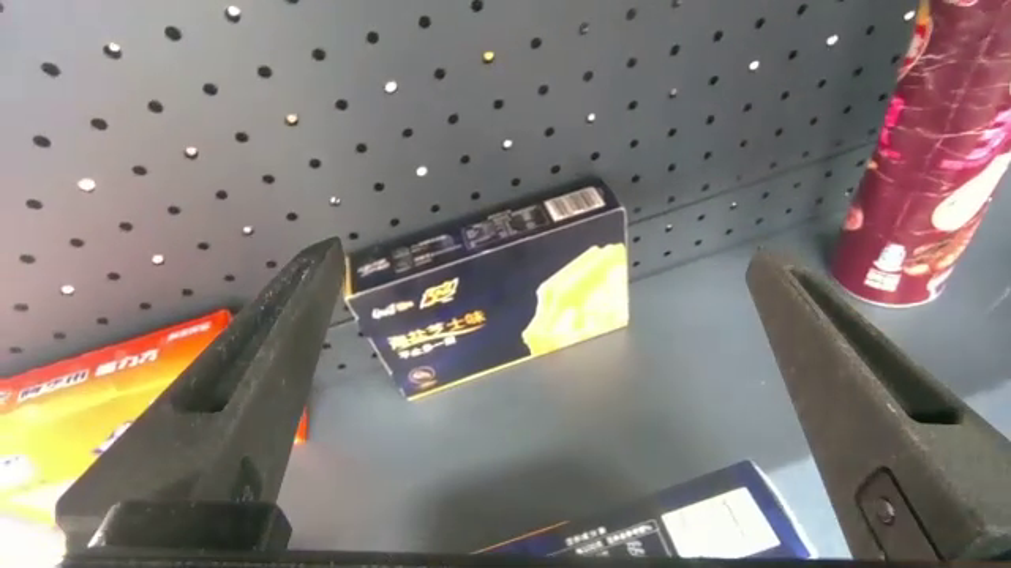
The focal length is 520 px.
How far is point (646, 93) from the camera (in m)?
0.315
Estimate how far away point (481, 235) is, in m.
0.309
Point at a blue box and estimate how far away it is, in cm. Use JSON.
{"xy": [493, 289], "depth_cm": 31.8}
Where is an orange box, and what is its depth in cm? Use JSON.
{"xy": [71, 403], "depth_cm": 28.2}
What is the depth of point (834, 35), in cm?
32.2
